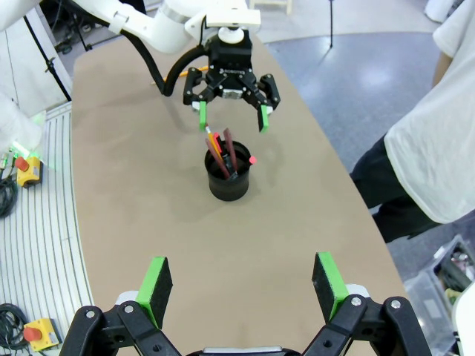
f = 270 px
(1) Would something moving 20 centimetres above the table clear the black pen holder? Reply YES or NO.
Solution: YES.
